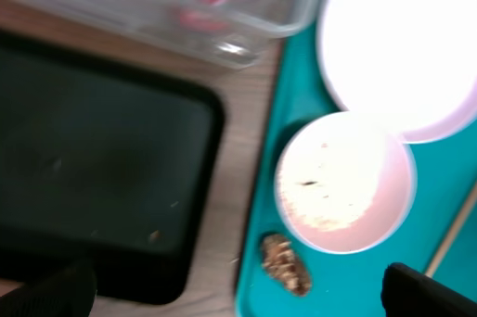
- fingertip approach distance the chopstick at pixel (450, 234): 7 inches
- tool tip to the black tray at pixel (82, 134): 9 inches
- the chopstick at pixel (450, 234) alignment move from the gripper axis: Right: 9 inches; down: 5 inches
